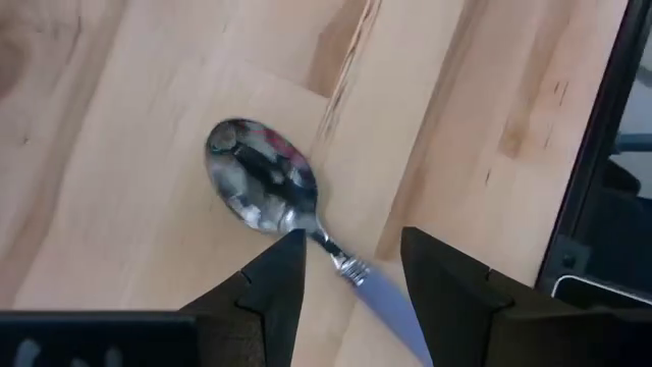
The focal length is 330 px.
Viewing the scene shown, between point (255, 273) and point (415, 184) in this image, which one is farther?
point (415, 184)

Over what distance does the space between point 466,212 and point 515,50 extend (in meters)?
0.078

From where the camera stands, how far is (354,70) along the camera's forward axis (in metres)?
0.130

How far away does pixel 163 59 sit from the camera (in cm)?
11.3

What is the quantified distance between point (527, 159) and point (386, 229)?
0.078 m

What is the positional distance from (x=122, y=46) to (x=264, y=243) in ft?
0.271

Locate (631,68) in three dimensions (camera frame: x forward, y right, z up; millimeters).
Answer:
(164, 152, 59)

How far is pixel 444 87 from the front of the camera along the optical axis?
141 millimetres

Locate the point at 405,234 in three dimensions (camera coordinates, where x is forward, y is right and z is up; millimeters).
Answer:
(102, 24, -15)

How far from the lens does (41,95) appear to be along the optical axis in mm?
104

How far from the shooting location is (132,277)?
113mm

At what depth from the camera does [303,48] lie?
0.125 m

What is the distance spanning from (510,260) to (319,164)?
10.3 cm

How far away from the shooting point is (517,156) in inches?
6.00

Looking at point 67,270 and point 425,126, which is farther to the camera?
point 425,126

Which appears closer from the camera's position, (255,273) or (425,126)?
(255,273)

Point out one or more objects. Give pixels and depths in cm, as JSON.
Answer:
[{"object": "purple spoon", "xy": [290, 208], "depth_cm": 11.8}]

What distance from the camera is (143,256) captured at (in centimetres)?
11.4
